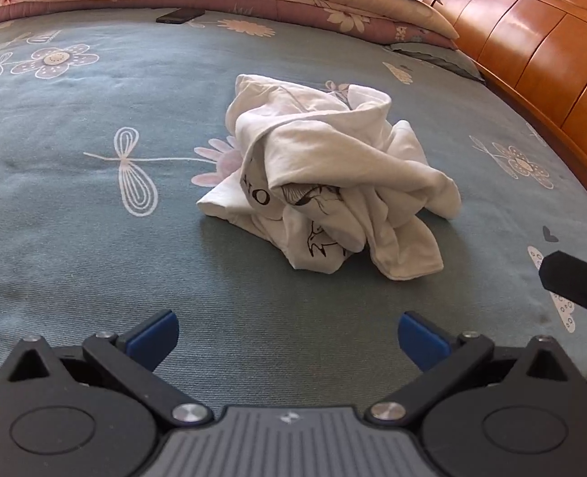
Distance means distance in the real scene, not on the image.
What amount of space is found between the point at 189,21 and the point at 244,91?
2.020 feet

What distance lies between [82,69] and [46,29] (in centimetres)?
36.6

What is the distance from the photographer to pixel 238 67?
0.526 metres

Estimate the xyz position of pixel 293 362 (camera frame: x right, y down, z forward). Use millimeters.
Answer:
(0, 83, 216)

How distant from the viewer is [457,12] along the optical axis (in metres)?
1.196

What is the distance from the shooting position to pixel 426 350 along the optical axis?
114 mm

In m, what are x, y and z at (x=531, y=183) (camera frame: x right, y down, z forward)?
(0.467, -0.105, 0.537)

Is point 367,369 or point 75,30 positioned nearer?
point 367,369

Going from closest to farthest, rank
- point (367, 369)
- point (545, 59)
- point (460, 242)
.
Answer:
point (367, 369), point (460, 242), point (545, 59)

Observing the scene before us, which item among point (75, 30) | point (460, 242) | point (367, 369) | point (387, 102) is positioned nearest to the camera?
point (367, 369)

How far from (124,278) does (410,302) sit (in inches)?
9.01

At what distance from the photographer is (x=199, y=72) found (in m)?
0.478

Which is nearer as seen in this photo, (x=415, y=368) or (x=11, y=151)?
(x=415, y=368)

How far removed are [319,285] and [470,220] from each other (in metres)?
0.243

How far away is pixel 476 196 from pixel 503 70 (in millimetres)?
946

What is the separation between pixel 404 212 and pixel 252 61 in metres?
0.464

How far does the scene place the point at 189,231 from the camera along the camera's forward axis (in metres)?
0.266

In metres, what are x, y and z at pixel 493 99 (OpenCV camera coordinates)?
(0.682, -0.467, 0.928)

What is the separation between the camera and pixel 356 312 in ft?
0.833

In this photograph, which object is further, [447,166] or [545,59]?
[545,59]

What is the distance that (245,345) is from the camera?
21.6cm

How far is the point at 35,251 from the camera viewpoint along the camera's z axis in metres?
0.212

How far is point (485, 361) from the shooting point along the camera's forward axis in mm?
81
